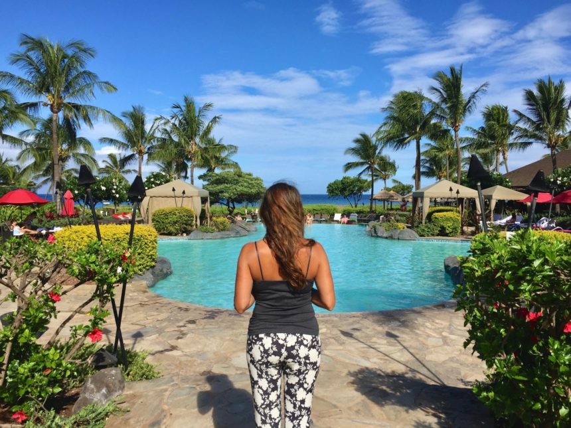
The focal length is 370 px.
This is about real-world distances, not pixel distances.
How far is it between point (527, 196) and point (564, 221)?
4.33 metres

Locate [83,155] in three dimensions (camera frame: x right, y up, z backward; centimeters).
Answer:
(-1781, 515, -3250)

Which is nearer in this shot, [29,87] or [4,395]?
[4,395]

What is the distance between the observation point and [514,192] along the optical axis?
66.1 feet

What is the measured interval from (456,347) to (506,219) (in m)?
18.2

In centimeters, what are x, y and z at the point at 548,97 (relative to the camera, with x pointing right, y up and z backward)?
(1757, 777, -2469)

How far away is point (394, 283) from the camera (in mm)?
10094

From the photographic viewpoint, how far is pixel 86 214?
61.3ft

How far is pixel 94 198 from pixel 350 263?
68.6 feet

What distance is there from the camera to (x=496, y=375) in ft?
7.93

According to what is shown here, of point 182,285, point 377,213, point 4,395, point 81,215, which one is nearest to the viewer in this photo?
point 4,395

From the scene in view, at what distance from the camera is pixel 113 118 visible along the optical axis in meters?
22.7

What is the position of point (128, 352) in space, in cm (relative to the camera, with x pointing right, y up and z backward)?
(-176, -155, -413)

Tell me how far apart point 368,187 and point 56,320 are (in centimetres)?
4738

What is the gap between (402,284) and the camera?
9914 mm

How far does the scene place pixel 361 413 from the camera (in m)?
3.01

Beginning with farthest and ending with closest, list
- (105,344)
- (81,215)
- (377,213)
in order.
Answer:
(377,213) > (81,215) > (105,344)

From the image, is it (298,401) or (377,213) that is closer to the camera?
(298,401)

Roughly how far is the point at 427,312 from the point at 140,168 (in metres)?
31.3

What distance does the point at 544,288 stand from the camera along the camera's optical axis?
198cm

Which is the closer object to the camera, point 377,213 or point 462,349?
point 462,349

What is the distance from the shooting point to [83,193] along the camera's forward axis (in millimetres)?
22734

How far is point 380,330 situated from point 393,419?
2281 millimetres
